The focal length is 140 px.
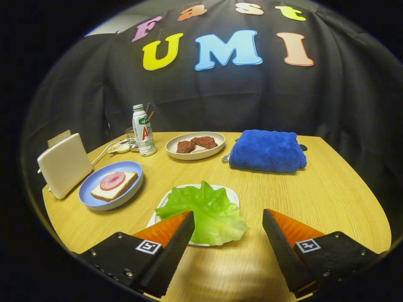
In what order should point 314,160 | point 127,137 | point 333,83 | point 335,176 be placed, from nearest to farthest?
1. point 335,176
2. point 314,160
3. point 333,83
4. point 127,137

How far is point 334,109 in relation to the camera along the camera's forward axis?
17.65 inches

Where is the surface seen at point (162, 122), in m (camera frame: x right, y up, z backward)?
(-0.252, 0.212, -0.863)

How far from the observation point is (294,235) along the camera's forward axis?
0.225 ft

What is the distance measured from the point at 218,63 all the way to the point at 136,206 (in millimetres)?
774

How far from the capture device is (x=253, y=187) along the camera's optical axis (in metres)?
0.263

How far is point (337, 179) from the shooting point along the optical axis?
0.661 feet

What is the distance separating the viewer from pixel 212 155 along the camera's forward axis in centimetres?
44.8

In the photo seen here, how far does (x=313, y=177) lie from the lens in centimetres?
24.2

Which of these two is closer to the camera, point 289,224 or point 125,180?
point 289,224

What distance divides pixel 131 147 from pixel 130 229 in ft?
1.479

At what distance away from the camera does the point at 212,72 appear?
63.6cm

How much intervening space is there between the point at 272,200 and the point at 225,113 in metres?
0.593

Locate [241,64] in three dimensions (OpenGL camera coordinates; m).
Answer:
(0.172, 0.505, -0.562)

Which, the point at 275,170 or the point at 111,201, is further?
the point at 275,170

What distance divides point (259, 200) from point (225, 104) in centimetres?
59.9

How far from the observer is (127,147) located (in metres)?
0.592
